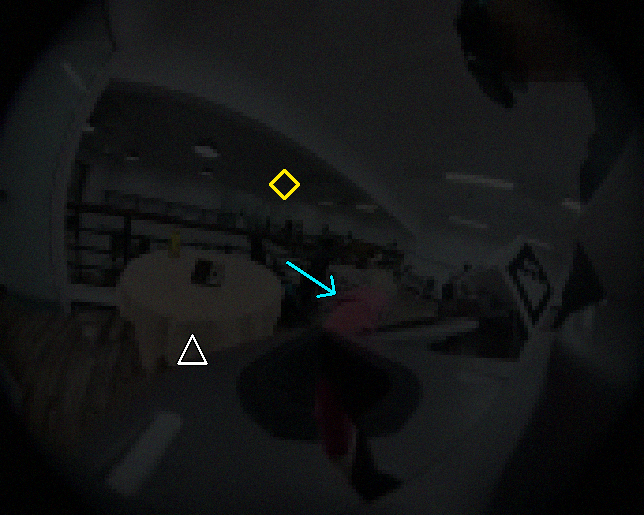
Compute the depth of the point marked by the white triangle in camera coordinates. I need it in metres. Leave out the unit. 0.49
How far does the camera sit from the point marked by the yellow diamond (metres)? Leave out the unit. 7.09
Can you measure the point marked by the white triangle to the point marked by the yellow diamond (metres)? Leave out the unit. 7.83
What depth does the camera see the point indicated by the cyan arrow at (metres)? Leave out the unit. 1.96
